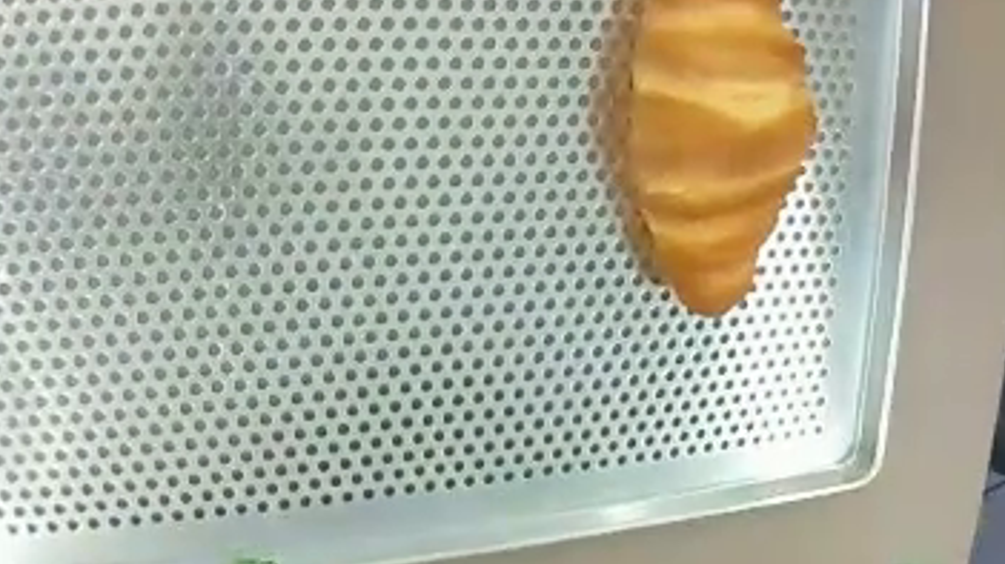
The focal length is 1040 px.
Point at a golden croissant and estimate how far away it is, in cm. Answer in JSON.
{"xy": [725, 113], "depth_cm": 34.5}
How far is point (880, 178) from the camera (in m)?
0.432
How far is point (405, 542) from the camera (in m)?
0.394
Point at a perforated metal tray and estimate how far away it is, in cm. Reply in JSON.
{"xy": [241, 12], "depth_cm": 32.5}
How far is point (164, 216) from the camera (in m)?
0.335
